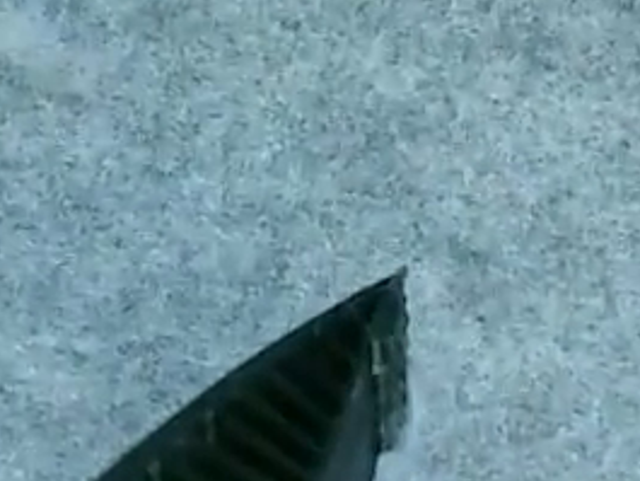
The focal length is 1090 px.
The z-distance from the camera to pixel [172, 1] is 0.179 metres.
Of pixel [249, 392] and pixel [566, 320], the camera is closer to pixel [249, 392].
Measured from the camera, pixel [457, 30] is 0.170 metres away.
Measured from the camera, pixel [411, 269] is 0.185 metres away.
From where the picture was taken, pixel [68, 286] is about 0.201 metres away.
The depth at pixel [636, 213] is 0.172 metres.
Taking depth into account, pixel [566, 320] and pixel [249, 392] are 0.084 metres apart.
Pixel [172, 1] and pixel [411, 269] sit about 0.059 metres from each other.
